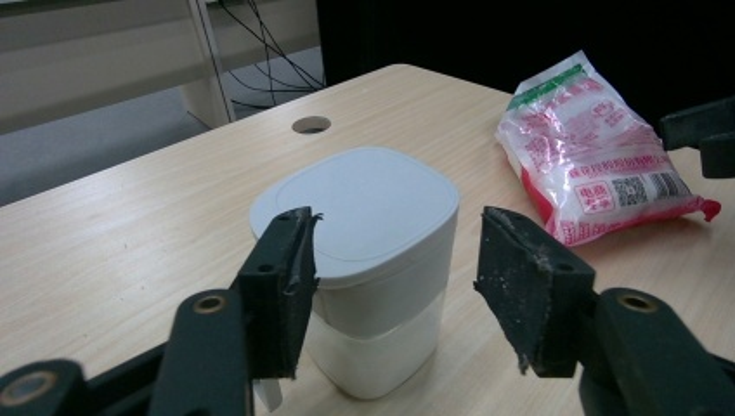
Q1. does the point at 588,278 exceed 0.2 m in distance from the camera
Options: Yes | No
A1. No

